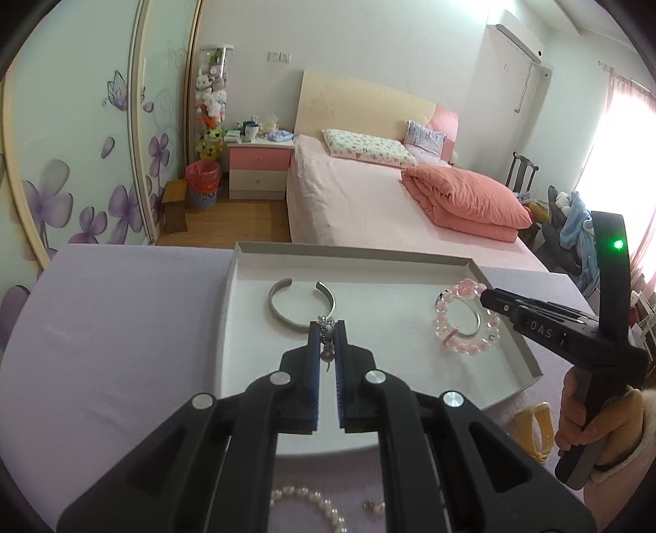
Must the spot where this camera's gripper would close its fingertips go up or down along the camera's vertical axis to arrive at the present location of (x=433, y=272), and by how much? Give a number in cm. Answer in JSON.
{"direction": "up", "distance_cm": 2.9}

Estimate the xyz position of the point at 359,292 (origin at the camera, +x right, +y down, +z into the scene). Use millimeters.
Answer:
(37, 28, 284)

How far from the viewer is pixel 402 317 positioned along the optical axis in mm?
268

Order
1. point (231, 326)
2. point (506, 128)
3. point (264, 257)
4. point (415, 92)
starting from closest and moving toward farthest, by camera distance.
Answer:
1. point (231, 326)
2. point (264, 257)
3. point (415, 92)
4. point (506, 128)

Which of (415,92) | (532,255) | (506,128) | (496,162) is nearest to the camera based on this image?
(532,255)

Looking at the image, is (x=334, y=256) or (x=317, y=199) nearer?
(x=334, y=256)

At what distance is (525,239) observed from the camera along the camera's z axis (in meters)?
1.997

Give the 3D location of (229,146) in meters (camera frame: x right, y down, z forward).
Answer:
(-0.665, -0.828, 1.483)

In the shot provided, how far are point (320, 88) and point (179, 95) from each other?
1.058 metres

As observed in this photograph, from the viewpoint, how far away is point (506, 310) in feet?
0.574

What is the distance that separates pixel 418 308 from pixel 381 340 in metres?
0.074

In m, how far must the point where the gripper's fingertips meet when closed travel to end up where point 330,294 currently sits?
0.131

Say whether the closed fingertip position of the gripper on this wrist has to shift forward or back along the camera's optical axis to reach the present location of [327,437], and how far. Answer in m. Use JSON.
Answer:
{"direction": "forward", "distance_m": 0.031}

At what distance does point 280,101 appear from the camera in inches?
64.01

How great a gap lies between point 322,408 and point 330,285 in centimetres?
14.1

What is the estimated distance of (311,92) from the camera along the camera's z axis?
1572mm

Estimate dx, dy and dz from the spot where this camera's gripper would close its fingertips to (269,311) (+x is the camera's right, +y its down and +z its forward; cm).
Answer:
(-5.6, 0.8, 10.9)

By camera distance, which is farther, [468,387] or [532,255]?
[532,255]

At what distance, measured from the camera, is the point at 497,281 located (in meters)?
0.371

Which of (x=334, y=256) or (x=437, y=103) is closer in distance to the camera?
(x=334, y=256)

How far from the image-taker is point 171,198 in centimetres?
128.3

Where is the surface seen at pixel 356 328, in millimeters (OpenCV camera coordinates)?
(29, 61, 246)

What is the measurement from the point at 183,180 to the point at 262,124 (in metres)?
0.716

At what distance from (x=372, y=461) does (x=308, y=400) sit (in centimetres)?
14.1

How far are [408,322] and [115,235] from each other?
124.8 cm

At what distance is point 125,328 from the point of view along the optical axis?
0.184m

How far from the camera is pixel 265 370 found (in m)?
0.194
